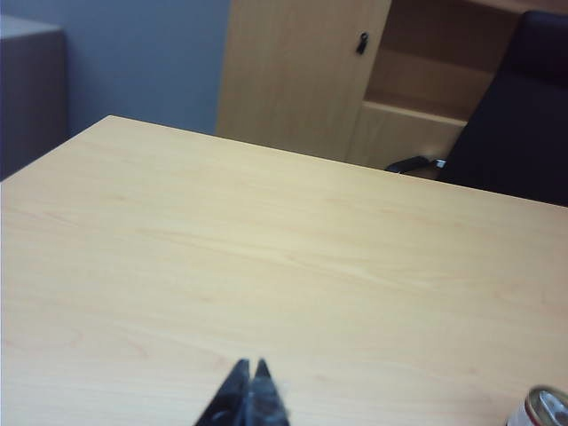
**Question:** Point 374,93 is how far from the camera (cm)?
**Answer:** 193

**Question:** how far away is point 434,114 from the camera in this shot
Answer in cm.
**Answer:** 172

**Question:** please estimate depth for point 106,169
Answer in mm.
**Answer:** 683

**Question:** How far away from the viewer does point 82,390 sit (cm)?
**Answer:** 32

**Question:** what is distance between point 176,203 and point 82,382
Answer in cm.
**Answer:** 33

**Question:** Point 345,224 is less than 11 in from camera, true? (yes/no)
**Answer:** No

